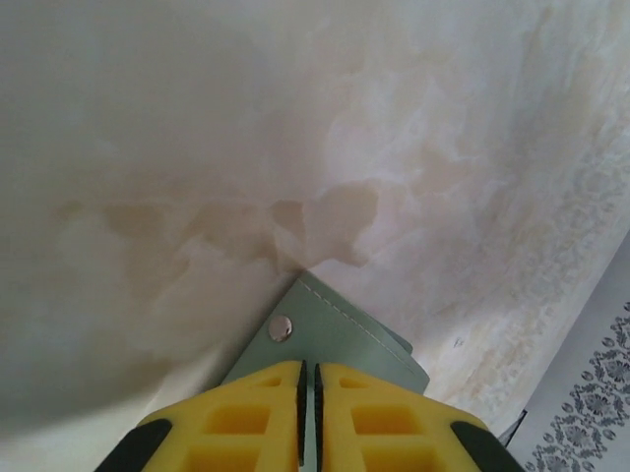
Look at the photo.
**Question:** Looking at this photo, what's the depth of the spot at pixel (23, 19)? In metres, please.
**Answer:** It's roughly 0.050 m from the lens.

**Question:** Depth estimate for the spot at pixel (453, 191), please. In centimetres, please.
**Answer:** About 14.6 cm from the camera.

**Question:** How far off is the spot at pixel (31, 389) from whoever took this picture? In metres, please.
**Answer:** The spot at pixel (31, 389) sits about 0.071 m away.

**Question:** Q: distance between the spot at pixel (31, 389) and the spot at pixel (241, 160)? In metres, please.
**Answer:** My estimate is 0.059 m.

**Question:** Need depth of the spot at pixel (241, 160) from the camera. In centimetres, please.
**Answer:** I'd say 8.0 cm.

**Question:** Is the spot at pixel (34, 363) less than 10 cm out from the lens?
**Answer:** yes

